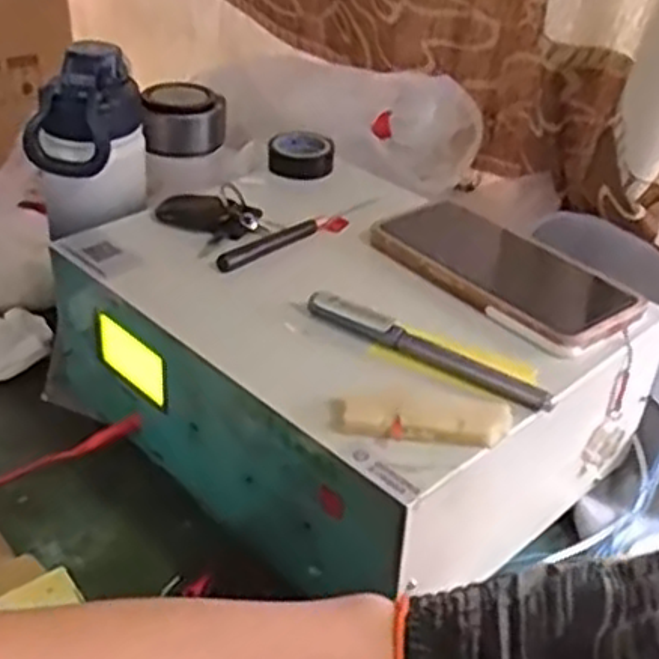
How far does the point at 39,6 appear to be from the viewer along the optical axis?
1.435m

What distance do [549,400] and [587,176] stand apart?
43.6 cm

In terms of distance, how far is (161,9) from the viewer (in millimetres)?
1477

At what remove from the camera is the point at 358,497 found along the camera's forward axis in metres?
0.446

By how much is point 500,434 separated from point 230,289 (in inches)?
7.64

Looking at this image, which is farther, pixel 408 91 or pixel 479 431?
pixel 408 91

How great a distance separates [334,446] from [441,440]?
53 millimetres

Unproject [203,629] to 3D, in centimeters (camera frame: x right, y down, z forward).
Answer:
(-5.2, 12.3, 37.4)

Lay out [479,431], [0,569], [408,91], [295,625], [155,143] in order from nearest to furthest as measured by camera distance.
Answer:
[295,625], [479,431], [0,569], [155,143], [408,91]

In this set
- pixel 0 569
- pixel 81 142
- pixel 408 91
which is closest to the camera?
pixel 0 569

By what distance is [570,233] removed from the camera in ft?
2.318

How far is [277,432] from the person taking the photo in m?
0.481

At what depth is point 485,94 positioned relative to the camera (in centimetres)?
98.4

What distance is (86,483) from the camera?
0.593 m

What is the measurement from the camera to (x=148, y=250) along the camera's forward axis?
1.939ft

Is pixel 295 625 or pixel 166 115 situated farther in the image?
pixel 166 115

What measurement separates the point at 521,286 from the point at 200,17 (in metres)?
0.779

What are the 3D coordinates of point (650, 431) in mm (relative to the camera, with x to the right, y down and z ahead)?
(214, 68, 620)

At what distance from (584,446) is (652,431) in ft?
0.288

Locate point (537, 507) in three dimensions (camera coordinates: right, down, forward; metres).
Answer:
(0.127, 0.109, 0.565)

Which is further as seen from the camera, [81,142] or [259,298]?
[81,142]

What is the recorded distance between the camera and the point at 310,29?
46.68 inches

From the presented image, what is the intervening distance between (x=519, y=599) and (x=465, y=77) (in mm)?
708
